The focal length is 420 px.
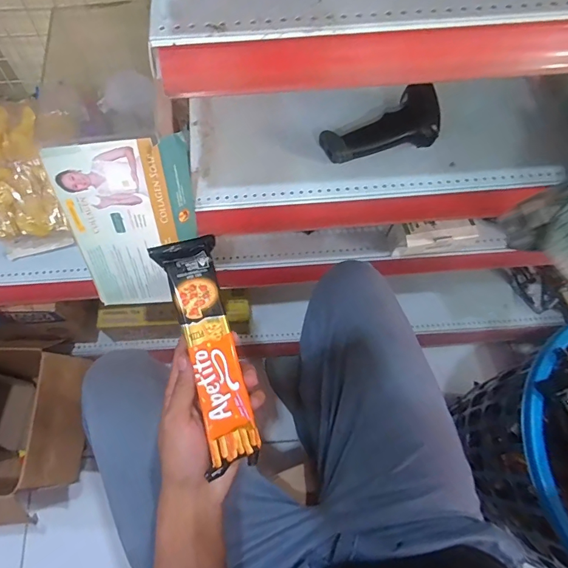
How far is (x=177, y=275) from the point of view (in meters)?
0.344

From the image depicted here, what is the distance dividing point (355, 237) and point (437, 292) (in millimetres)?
408

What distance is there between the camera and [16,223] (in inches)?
25.48

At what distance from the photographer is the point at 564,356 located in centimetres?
59.6

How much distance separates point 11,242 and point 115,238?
0.293 m

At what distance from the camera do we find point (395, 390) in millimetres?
533

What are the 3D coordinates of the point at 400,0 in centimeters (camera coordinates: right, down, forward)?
(9.5, -23.5, 34.0)

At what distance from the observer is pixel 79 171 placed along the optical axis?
454 millimetres

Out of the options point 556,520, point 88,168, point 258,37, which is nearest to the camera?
point 258,37

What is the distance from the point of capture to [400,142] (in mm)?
588

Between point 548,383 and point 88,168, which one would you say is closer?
point 88,168

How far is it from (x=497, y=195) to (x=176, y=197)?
0.429 m

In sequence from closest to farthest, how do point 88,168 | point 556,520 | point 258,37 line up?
point 258,37, point 88,168, point 556,520

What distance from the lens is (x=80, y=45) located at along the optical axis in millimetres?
755

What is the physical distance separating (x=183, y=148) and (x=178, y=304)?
0.217m

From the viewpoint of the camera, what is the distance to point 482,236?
0.804 meters

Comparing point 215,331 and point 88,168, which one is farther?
point 88,168

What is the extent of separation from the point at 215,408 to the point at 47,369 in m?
0.597

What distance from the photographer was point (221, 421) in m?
0.339

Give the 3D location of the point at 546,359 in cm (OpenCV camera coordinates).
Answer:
(34.9, 9.9, 60.4)

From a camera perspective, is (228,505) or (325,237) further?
(325,237)

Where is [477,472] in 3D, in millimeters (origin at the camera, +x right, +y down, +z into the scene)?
(324, 318, 764)

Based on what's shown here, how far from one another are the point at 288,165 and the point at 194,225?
15.7 centimetres
